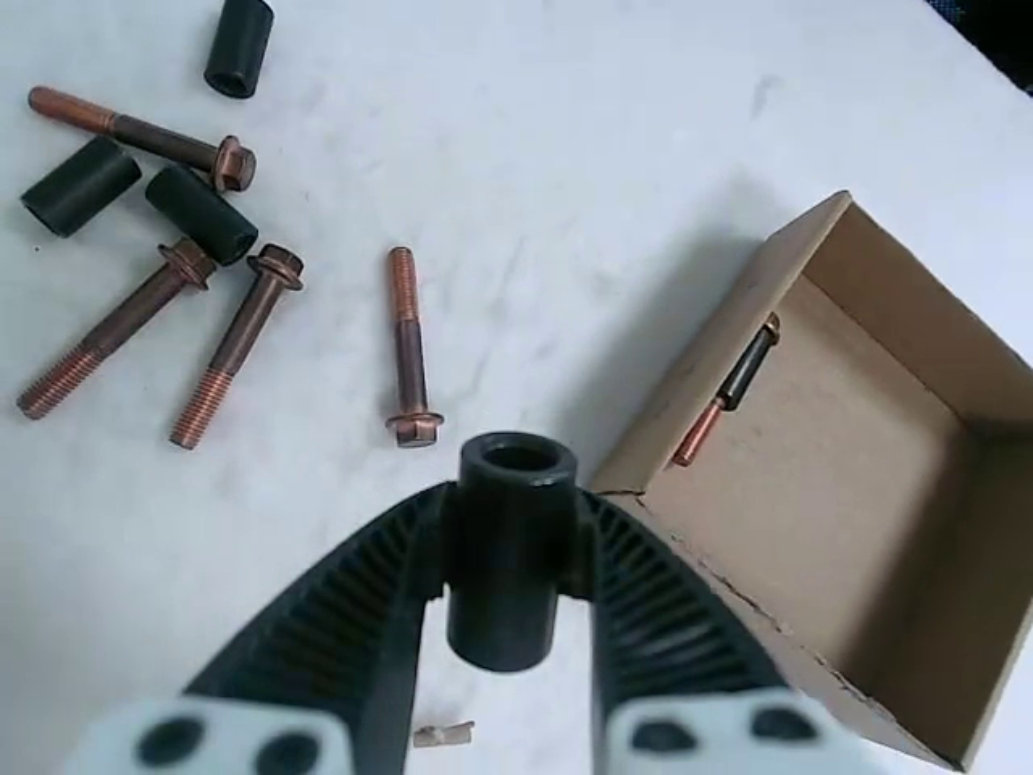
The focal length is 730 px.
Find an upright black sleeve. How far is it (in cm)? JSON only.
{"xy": [515, 570], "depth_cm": 11.8}
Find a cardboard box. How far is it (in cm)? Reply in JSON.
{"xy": [904, 533], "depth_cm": 32.4}
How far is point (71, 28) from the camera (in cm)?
26.3
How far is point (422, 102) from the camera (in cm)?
29.7
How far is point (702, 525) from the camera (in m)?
0.296
